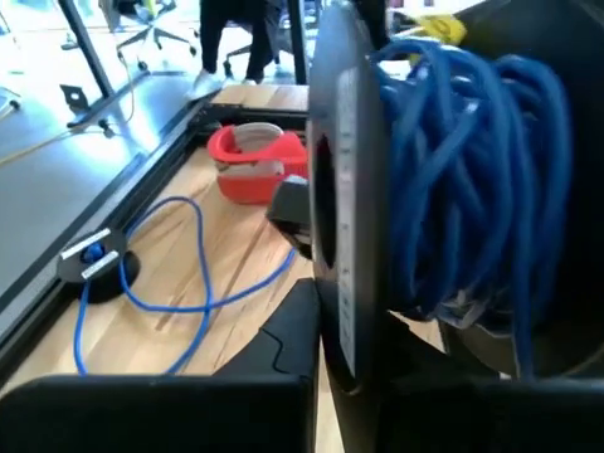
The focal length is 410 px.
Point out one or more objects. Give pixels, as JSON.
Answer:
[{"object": "cord", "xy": [469, 189]}]

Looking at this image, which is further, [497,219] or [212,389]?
[497,219]

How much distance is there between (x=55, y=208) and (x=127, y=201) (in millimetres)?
1878

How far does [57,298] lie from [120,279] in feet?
0.187

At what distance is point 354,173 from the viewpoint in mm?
70

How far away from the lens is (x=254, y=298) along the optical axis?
1.181 ft

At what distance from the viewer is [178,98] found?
9.333ft

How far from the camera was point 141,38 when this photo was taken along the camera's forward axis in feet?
10.667

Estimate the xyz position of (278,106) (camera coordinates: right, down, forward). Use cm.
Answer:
(-3.5, -17.3, 58.9)

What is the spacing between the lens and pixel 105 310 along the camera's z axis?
0.365 m

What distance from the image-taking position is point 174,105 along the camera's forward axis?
9.136 feet

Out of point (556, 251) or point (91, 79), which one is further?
point (91, 79)

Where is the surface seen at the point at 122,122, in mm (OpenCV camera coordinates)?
(-1209, -699, 2658)

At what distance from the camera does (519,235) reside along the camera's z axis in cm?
8.4

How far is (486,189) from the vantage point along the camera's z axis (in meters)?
0.084

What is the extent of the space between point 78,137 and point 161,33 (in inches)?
50.97

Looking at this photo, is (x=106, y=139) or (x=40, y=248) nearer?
(x=40, y=248)

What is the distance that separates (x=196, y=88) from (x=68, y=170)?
1.091m
